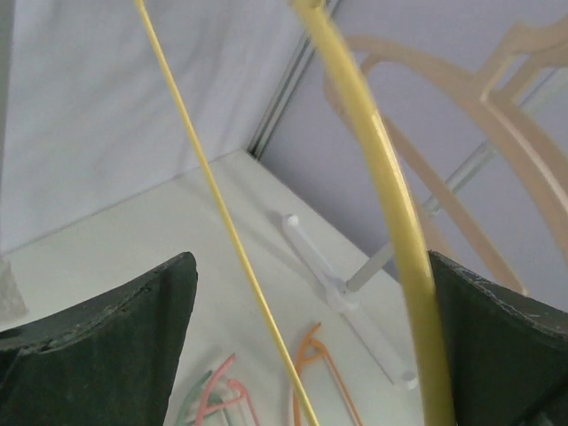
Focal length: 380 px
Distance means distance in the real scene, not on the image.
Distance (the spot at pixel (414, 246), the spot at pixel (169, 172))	627 millimeters
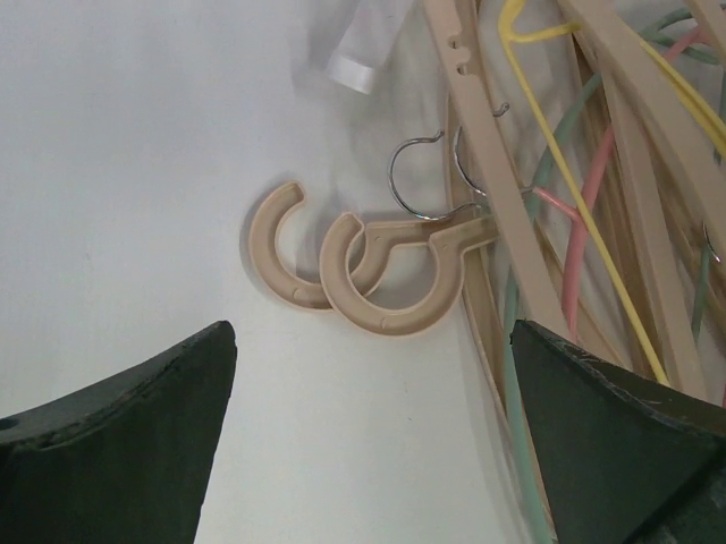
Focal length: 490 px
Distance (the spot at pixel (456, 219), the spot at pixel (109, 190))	199 millimeters
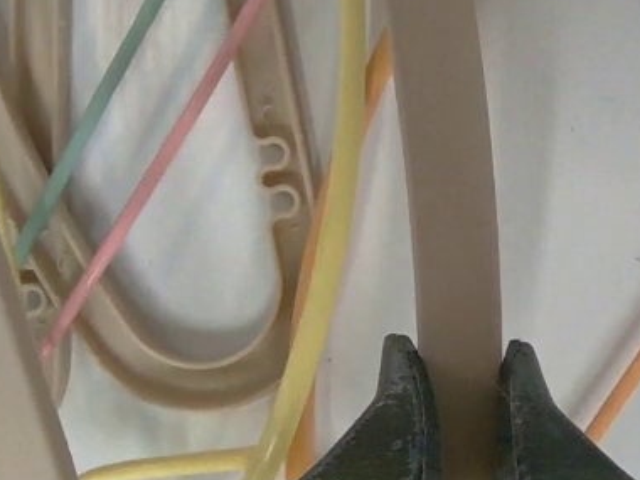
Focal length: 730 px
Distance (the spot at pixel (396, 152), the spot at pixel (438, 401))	123 millimeters
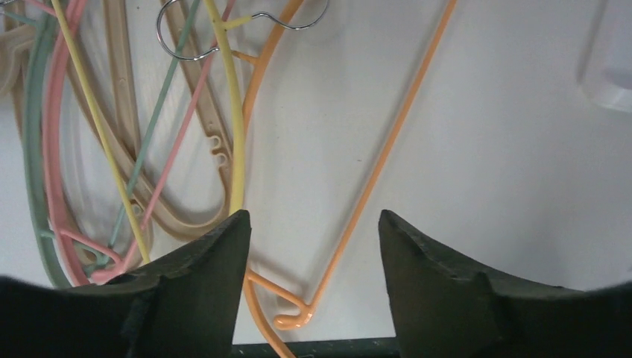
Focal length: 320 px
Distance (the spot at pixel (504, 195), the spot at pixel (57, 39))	375 millimeters
